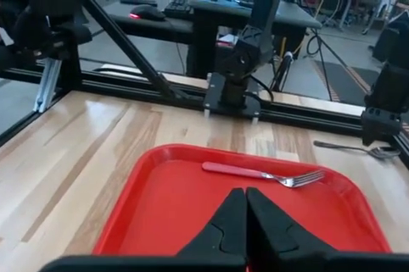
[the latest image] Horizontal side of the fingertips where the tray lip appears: left
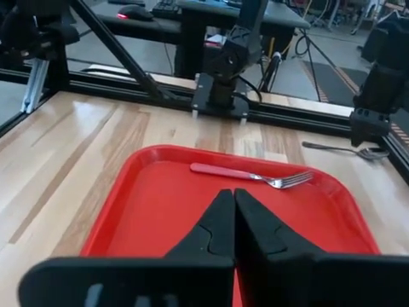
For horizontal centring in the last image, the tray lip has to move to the right.
